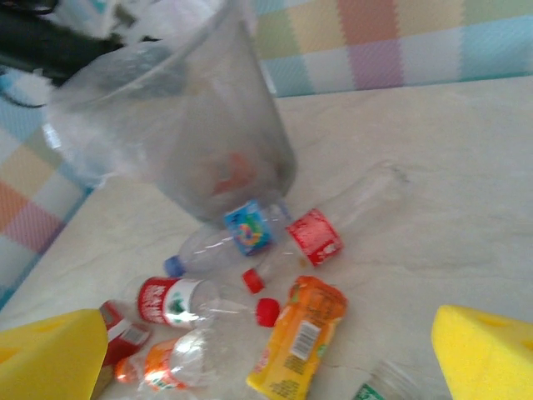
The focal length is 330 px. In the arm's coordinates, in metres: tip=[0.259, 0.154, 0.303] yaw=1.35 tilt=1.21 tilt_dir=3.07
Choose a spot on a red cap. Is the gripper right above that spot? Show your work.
Red cap: at (267, 312)
Where the gripper would land: below the image
Gap right in the image ≈ -0.097 m
Gap up in the image ≈ 0.117 m
Image right, in the arm's axes = (cos(yaw), sin(yaw)) = (cos(1.35), sin(1.35)) = (0.219, 0.976)
Image up, in the arm's axes = (-sin(yaw), cos(yaw)) = (-0.976, 0.219)
Move = gap right × image right + gap up × image up = -0.097 × (0.219, 0.976) + 0.117 × (-0.976, 0.219) = (-0.135, -0.069) m
Goal = tip + move = (0.259, 0.154) + (-0.135, -0.069) = (0.124, 0.085) m
Distance to move = √((-0.135)² + (-0.069)²) = 0.152 m
Lined up (within 0.02 m)? 0.152 ≥ 0.02, so no
